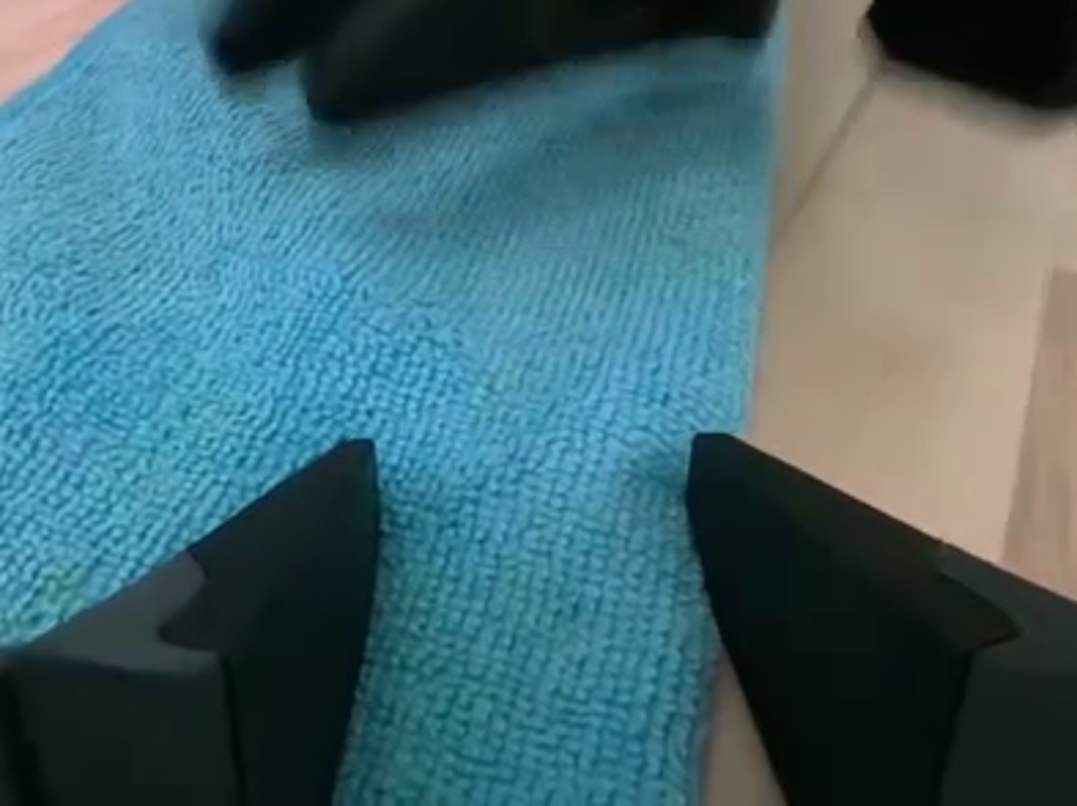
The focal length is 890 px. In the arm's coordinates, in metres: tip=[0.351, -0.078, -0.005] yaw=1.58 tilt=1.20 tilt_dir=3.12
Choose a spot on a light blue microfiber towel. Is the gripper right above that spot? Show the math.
Light blue microfiber towel: at (174, 286)
Going straight down, the gripper lands at: (523, 499)
Error right in the image ~ -0.053 m
Error up in the image ~ 0.039 m
Image right, in the arm's axes = (cos(yaw), sin(yaw)) = (cos(1.58), sin(1.58)) = (-0.009, 1.000)
Image up, in the arm's axes = (-sin(yaw), cos(yaw)) = (-1.000, -0.009)
Move = error right * image right + error up * image up = -0.053 * (-0.009, 1.000) + 0.039 * (-1.000, -0.009) = (-0.039, -0.053) m
New position = tip + move = (0.351, -0.078) + (-0.039, -0.053) = (0.312, -0.131) m
Distance to move = sqrt((-0.039)**2 + (-0.053)**2) = 0.066 m
Lined up (within 0.02 m)? 0.066 >= 0.02, so no
